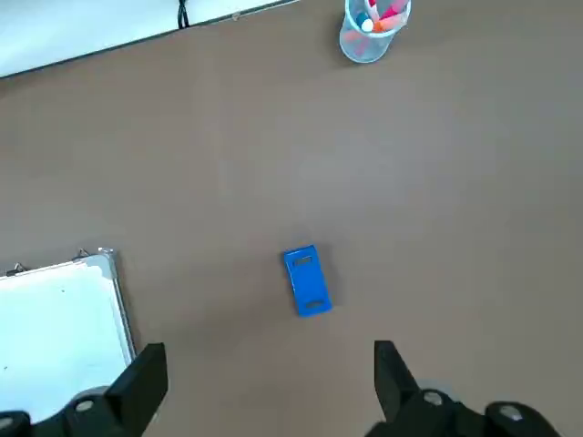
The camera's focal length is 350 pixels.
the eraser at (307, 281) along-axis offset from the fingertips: 16 inches.
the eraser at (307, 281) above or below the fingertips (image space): Above.
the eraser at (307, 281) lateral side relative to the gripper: Right.
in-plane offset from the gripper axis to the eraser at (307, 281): Right 1 inch and down 4 inches.
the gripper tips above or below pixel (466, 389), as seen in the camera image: Above.
